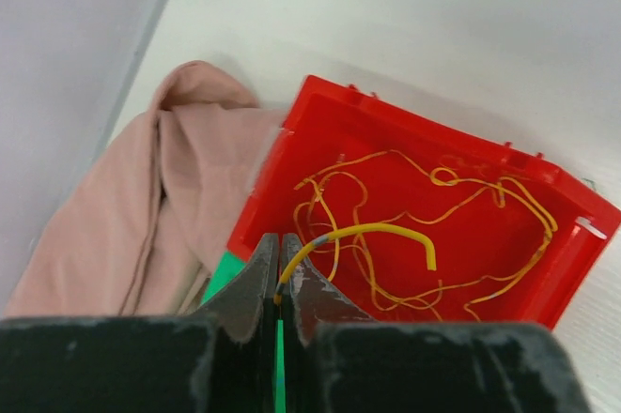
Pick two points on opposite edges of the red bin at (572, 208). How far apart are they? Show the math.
Real size: about 18.0 cm
Edges: (270, 154), (577, 288)
Size in pixels = sqrt((577 - 270)^2 + (288 - 154)^2) = 335 px
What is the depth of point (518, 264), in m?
0.236
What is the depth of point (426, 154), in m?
0.243
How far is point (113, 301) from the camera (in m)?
0.313
